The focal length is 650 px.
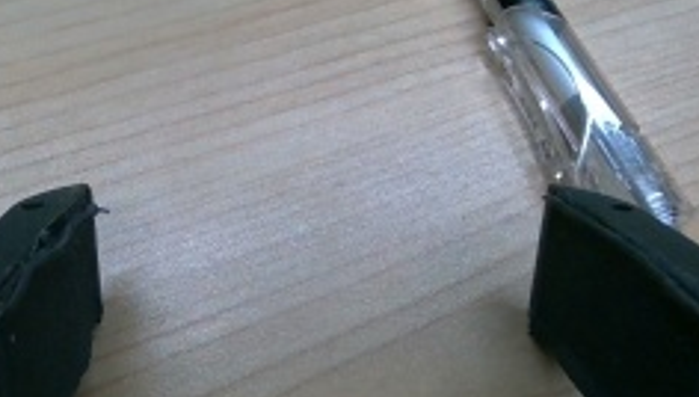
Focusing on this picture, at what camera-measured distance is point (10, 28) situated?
0.128m

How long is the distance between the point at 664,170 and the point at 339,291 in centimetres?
6.2

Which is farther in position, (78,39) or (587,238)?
(78,39)

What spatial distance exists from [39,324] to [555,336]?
0.242ft

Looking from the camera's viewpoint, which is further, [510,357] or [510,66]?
[510,66]

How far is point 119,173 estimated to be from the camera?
11.5 centimetres

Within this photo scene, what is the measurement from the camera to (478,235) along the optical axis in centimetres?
11.9

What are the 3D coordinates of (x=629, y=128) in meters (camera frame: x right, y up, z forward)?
(0.050, 0.013, 0.125)

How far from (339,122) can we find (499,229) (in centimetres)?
3.6

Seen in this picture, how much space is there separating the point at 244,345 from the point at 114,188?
0.038 m

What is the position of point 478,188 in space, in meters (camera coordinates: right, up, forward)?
(0.023, 0.002, 0.124)

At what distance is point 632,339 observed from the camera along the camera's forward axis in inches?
3.08

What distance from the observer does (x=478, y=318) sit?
112 millimetres

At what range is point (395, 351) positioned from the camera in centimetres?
10.7

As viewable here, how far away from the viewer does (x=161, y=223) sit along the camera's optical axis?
0.367 feet

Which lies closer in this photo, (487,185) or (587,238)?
(587,238)

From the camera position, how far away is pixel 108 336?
0.101 meters

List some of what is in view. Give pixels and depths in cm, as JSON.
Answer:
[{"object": "pen", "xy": [531, 19], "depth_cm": 13.5}]
